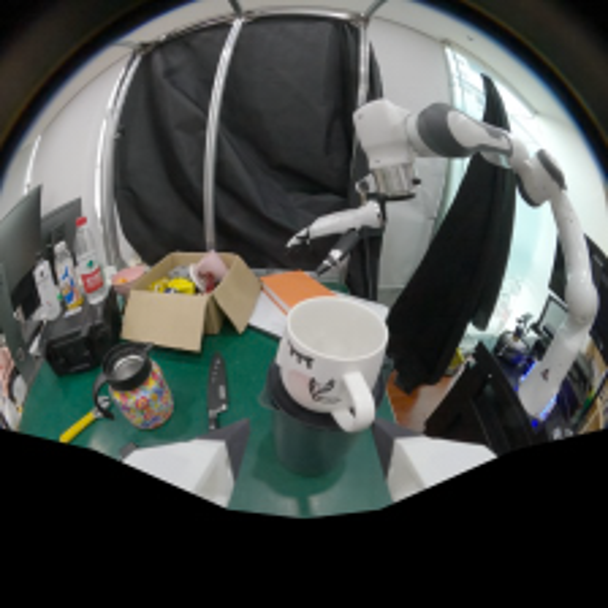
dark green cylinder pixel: 310,438
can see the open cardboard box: Yes
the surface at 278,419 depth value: 23.8 cm
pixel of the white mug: 329,359
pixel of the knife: 215,392
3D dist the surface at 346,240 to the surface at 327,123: 56.2 cm
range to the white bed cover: Not found
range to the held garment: No held garment in view
